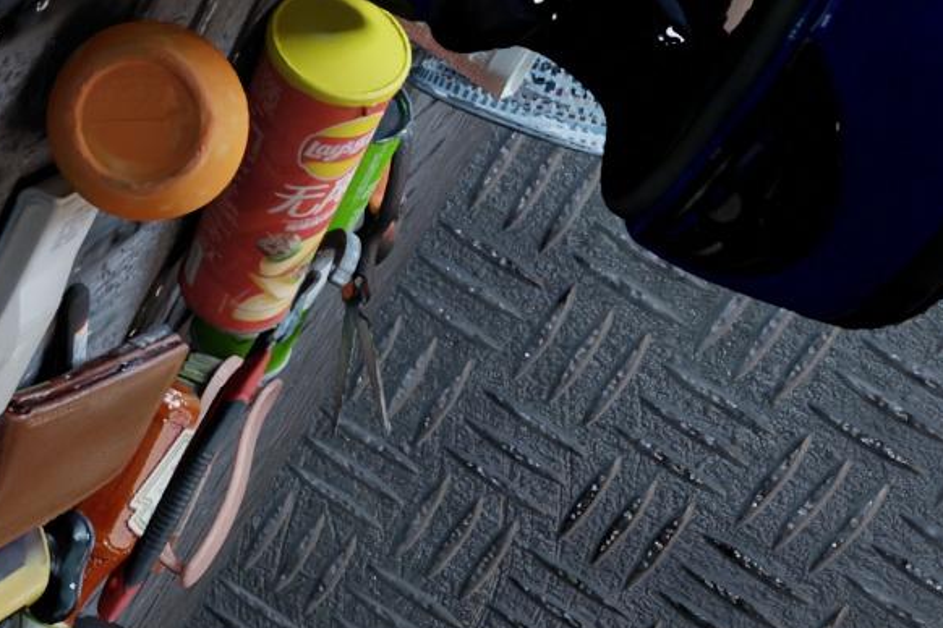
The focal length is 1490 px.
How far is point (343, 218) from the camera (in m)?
0.900
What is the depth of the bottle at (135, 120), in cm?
54.0
